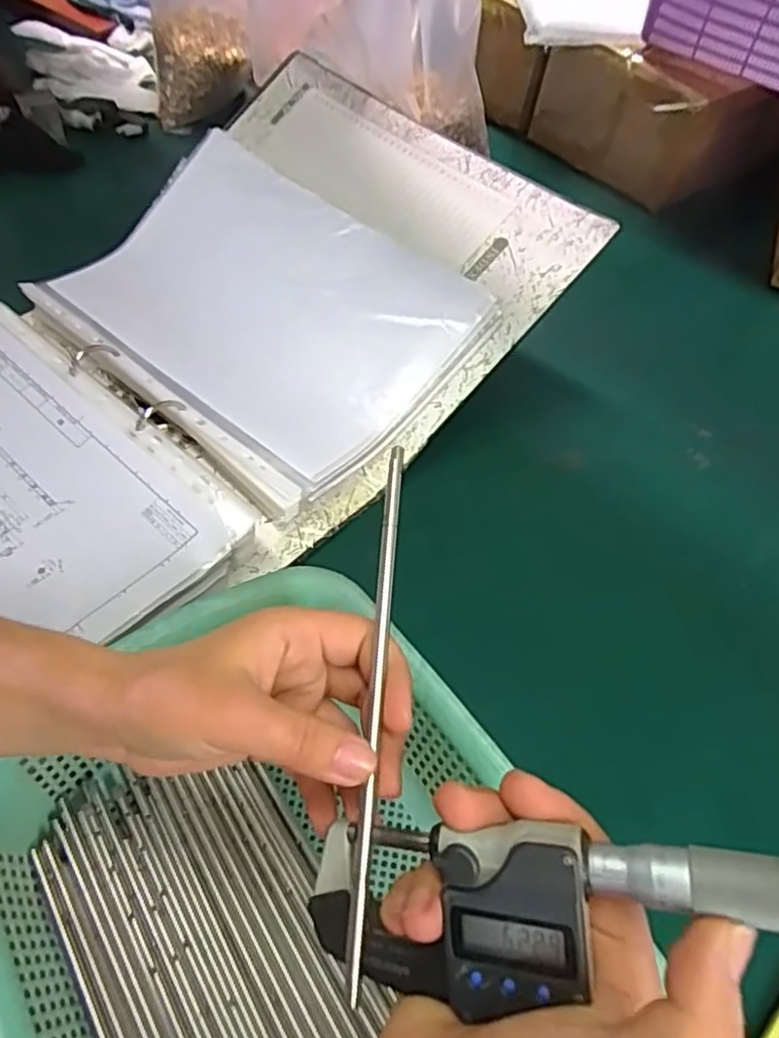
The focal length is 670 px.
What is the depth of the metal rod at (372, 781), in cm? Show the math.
Edges: (397, 446), (351, 1000)
Actual span: about 20.5 cm
Span in pixels = sqrt((397 - 351)^2 + (1000 - 446)^2) = 556 px
Depth = focal length * actual span / span in pixels = 670 * 20.5 / 556 = 24.7 cm
